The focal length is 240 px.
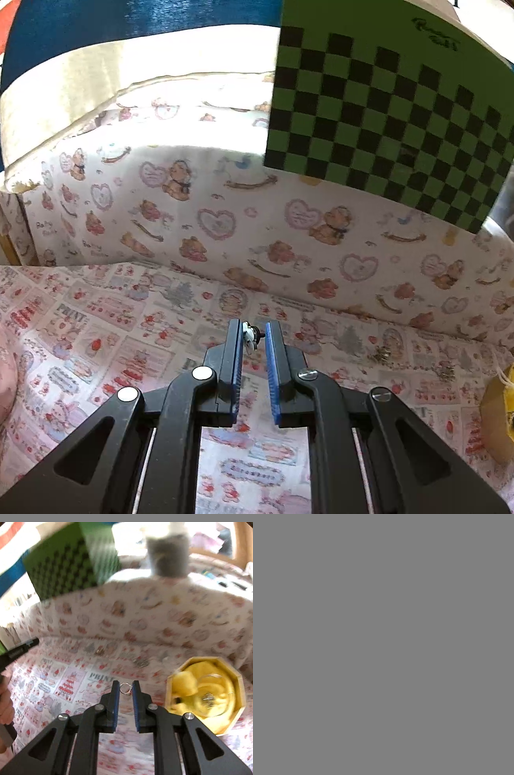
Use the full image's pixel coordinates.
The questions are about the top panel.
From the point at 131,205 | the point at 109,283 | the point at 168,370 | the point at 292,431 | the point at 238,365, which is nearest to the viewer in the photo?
the point at 238,365

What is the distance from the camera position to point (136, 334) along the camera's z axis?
0.620 feet

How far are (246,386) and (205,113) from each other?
28.2 centimetres

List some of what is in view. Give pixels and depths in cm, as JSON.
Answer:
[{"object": "checkerboard", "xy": [391, 119], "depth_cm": 10.4}, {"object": "patterned cloth", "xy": [102, 316], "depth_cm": 20.0}, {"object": "small white earring", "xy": [249, 337], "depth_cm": 12.4}]

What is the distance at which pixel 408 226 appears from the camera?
164 millimetres

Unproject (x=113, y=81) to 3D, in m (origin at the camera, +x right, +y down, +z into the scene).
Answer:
(-0.087, -0.109, 0.100)

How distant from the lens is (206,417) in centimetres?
6.4

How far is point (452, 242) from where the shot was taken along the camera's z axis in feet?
0.519

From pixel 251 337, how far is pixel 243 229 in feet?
0.337

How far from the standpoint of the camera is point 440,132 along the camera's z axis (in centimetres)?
9.7

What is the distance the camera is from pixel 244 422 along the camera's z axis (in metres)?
0.144

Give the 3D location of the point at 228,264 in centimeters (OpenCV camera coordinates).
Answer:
(-2.8, 0.7, 23.2)

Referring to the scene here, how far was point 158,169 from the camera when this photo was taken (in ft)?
0.606

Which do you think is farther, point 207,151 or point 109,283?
point 109,283

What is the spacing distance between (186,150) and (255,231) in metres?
0.087

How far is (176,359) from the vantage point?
17.6cm

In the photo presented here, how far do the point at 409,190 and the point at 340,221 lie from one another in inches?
2.41

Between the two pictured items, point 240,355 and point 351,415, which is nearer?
point 351,415
